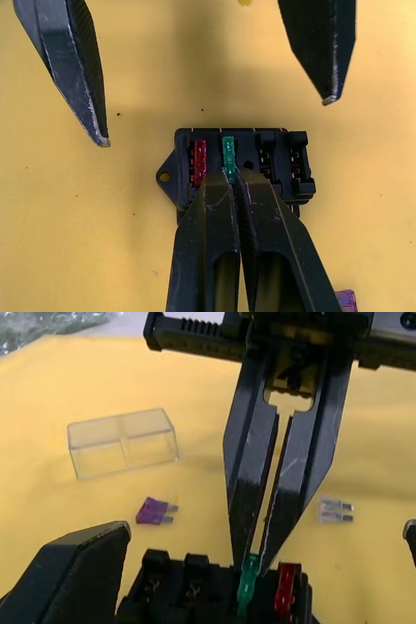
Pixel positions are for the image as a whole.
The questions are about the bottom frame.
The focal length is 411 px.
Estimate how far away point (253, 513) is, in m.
0.127
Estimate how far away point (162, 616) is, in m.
0.132
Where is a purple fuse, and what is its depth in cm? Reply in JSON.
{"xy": [154, 510], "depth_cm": 21.8}
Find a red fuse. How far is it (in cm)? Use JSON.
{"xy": [286, 589], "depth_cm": 12.8}
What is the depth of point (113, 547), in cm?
9.3
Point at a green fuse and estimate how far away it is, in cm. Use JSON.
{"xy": [248, 583], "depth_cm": 12.8}
